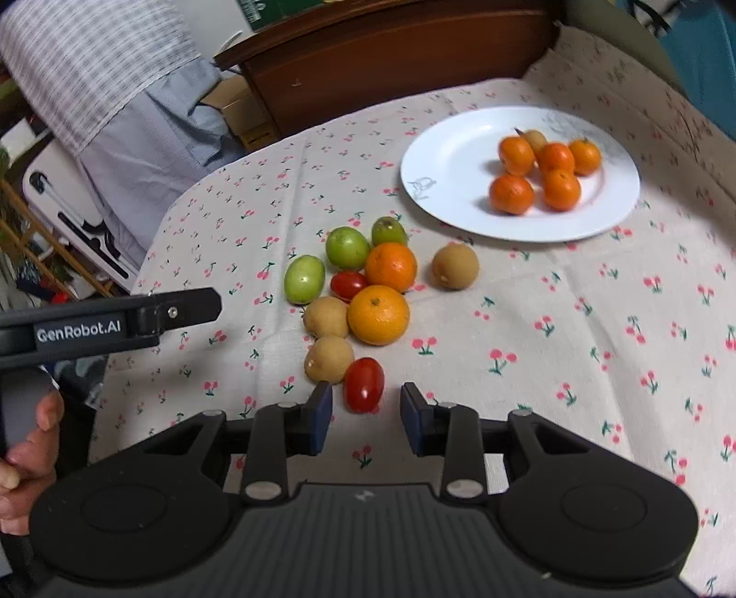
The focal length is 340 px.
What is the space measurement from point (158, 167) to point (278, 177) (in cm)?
39.3

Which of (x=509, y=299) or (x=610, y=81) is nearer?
(x=509, y=299)

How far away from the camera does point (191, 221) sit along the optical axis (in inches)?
15.28

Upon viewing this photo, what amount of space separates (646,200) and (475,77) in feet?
0.99

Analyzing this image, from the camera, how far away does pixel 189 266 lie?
0.33 m

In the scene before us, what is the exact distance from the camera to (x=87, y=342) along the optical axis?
9.4 cm

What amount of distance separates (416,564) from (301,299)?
201mm

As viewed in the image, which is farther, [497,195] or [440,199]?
[440,199]

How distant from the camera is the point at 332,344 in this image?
18.4cm

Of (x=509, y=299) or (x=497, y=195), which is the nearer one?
(x=509, y=299)

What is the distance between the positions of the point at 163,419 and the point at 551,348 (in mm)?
268

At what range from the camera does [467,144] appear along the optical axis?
0.29 meters

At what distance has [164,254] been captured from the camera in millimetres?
364

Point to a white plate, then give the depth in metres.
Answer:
(441, 156), 0.280 metres

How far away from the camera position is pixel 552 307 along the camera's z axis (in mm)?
173

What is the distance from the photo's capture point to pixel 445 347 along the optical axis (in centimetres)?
18.4

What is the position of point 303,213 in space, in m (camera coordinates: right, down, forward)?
(-0.056, -0.088, 0.305)

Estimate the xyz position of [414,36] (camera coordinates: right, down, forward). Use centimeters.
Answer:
(6.4, -35.0, 33.3)
